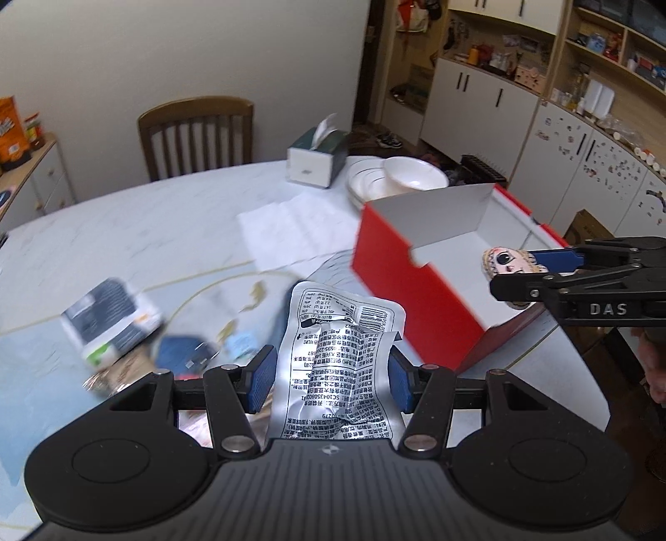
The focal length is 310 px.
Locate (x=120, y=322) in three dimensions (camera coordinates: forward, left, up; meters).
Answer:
(0.292, 0.235, -0.051)

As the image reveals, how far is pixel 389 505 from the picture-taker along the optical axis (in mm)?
42

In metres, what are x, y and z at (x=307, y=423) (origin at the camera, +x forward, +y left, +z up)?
(0.132, 0.010, -0.067)

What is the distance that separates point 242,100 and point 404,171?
2.573 feet

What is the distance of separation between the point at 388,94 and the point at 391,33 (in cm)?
67.3

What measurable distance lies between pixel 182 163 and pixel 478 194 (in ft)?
3.657

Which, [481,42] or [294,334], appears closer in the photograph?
[294,334]

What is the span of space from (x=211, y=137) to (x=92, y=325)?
3.454ft

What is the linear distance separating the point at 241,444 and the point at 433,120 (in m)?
2.784

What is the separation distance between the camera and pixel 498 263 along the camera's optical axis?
7.87 inches

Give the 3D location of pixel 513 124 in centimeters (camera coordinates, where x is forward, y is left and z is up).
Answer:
(164.3, -123.7, 103.0)

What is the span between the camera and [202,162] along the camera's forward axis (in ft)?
3.734

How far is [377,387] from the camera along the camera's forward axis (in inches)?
5.47

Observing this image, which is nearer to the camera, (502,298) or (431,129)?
(502,298)

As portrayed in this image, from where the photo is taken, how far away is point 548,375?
0.335 metres

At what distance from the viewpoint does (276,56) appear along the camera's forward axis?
981 millimetres

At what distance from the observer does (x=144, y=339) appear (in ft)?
1.030

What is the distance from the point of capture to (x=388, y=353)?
0.477 feet

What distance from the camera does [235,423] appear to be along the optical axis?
6.9cm

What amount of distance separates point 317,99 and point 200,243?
104.6 centimetres

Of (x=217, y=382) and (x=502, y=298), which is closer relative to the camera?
(x=217, y=382)

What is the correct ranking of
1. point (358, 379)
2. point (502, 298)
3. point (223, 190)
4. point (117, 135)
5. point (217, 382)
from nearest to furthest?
point (217, 382), point (358, 379), point (502, 298), point (223, 190), point (117, 135)

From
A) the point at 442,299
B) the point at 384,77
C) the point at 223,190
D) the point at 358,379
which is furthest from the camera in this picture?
the point at 384,77
